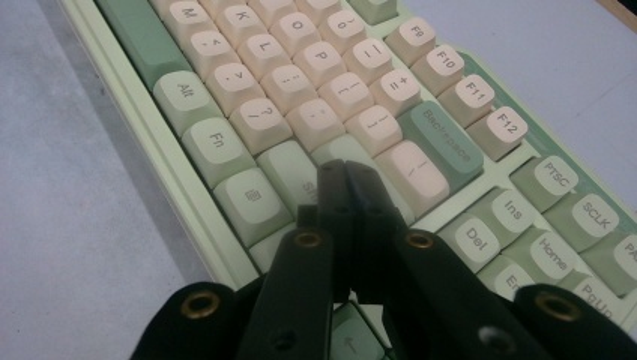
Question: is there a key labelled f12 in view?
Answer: yes, there is

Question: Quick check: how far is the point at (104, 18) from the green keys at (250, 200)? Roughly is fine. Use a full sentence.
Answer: The distance separating the point at (104, 18) and the green keys at (250, 200) is roughly 10 centimeters.

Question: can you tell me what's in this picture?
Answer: a black gripper is over a keyboard with green and cream keys, sitting on a pale grey surface.

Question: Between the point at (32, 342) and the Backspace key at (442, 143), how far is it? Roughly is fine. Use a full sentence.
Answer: The distance of the Backspace key at (442, 143) from the point at (32, 342) is about 15 centimeters.

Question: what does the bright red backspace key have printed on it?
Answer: it's green, not red, and it says backspace

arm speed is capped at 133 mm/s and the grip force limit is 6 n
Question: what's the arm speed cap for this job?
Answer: 133 mm/s

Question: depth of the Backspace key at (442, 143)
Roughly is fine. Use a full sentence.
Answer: The estimated depth of the Backspace key at (442, 143) from the camera is 12 centimeters.

